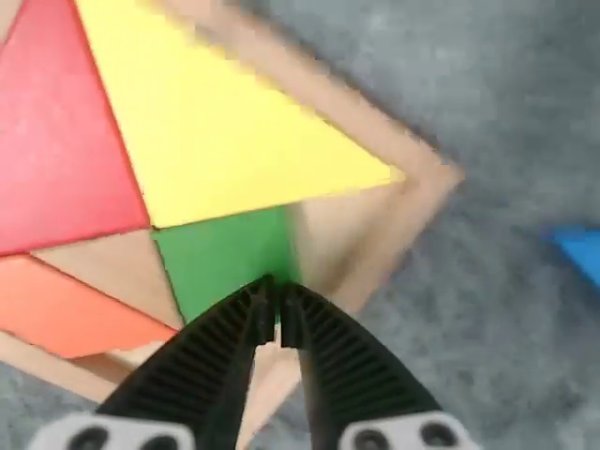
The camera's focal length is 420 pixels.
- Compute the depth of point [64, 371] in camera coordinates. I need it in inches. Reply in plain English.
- The depth is 5.1 inches.
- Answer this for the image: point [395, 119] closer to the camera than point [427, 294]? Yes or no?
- yes
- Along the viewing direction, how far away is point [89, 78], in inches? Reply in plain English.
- 4.1 inches or so.
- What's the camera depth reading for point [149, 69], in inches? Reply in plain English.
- It's about 4.1 inches away.
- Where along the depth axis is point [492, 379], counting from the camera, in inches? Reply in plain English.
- 6.0 inches.
